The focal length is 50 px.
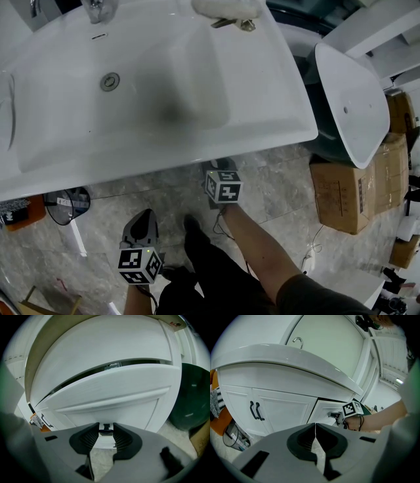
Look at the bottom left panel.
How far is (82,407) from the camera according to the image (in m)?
0.094

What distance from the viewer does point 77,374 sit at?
6.4cm

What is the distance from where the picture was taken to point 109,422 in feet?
0.346

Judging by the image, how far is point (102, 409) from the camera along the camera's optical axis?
9.0cm

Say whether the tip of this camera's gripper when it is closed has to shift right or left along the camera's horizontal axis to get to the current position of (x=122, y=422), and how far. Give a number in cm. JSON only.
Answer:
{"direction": "right", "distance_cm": 4.5}

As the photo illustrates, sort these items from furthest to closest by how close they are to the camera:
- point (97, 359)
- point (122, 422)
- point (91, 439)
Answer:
point (122, 422), point (91, 439), point (97, 359)

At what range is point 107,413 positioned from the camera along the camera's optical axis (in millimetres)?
97

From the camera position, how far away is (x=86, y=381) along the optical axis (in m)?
0.067

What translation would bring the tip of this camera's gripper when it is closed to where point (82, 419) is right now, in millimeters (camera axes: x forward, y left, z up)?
(5, 49, 1)

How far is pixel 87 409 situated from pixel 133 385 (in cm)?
8.9

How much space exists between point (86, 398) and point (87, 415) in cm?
4.2

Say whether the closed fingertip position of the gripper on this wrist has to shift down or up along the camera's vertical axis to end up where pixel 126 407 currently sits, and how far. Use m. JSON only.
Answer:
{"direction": "up", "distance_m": 0.037}

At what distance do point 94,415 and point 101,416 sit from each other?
0.056ft

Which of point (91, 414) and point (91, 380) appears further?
point (91, 414)

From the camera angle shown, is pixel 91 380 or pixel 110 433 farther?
pixel 110 433

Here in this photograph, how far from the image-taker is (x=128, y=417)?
0.320 feet

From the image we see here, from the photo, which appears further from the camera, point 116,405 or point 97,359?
point 116,405

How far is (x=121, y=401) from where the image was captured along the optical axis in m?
0.076

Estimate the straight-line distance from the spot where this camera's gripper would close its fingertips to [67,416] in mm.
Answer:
98

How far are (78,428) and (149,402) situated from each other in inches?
5.36

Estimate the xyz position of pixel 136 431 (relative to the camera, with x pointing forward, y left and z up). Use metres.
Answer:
(0.064, -0.051, -0.052)

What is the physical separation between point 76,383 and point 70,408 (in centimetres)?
6.2

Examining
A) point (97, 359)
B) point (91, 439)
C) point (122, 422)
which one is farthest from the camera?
point (122, 422)

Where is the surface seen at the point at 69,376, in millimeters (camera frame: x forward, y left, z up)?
(66, 58, 36)

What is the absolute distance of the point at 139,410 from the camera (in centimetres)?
8.7

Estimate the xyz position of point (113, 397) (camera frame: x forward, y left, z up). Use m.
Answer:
(0.081, -0.013, 0.003)
